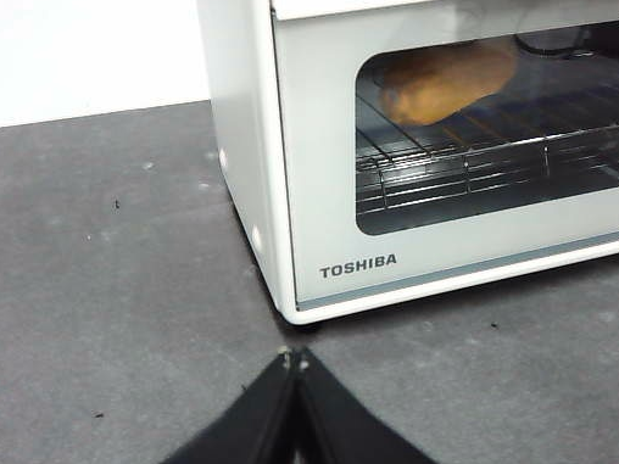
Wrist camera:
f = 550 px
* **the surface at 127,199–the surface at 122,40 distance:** 270mm
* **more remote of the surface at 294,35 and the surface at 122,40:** the surface at 122,40
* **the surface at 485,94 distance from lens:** 326mm
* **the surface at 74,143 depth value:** 607mm
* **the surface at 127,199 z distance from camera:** 480mm
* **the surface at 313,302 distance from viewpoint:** 281mm
